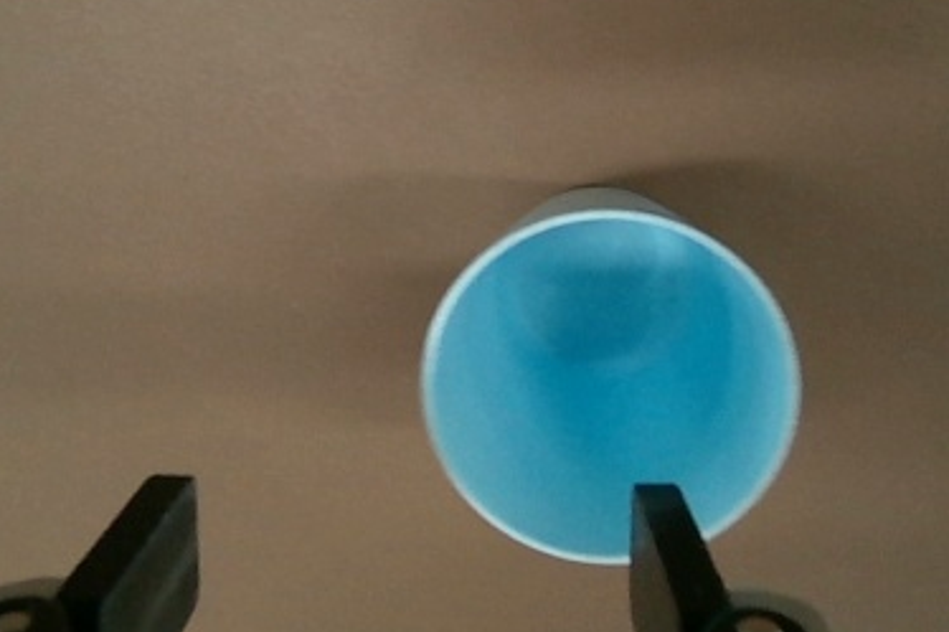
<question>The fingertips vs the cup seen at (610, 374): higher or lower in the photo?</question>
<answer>lower</answer>
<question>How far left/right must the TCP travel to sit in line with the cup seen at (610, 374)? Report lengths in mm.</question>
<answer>right: 49 mm</answer>
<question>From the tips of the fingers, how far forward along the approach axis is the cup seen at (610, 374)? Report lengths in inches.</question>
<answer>about 4.7 in</answer>
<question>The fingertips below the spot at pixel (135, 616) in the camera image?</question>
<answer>no</answer>
